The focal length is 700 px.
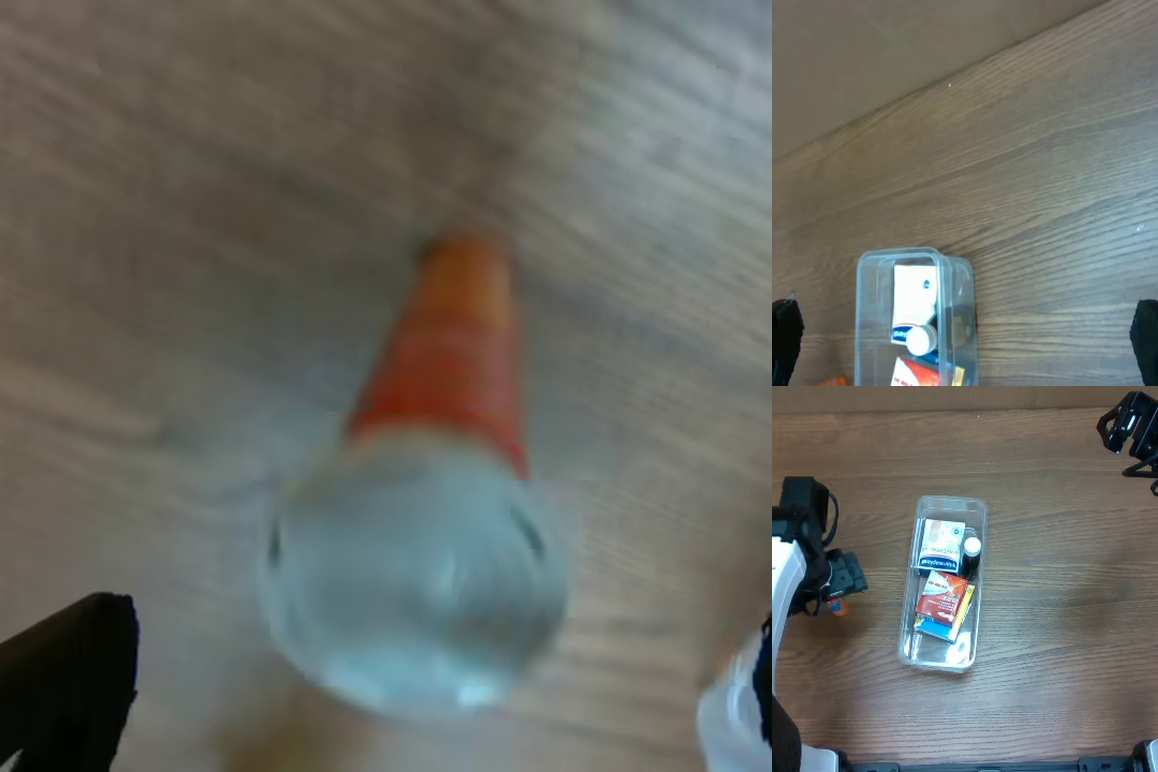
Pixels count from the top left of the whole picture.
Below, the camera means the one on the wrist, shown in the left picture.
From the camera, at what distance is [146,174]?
20.0 cm

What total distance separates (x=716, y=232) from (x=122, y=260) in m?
0.169

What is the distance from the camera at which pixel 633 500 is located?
0.214 meters

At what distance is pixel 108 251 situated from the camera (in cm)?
21.0

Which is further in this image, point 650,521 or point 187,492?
point 187,492

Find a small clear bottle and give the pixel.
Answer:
[441,545]

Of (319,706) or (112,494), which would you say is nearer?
(112,494)

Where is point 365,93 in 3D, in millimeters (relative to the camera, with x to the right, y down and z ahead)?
(-5, -76, 182)

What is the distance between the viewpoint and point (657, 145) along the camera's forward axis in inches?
6.89

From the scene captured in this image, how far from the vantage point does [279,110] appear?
188mm

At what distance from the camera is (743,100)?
0.168m

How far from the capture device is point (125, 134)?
19.7cm

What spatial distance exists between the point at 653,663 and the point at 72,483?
0.210 metres

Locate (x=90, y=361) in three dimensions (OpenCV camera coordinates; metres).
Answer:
(-0.091, -0.008, 0.225)

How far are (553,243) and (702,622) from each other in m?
0.140

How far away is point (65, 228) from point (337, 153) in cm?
8.4

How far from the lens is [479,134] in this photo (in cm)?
18.2

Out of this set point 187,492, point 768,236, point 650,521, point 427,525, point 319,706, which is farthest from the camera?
point 319,706
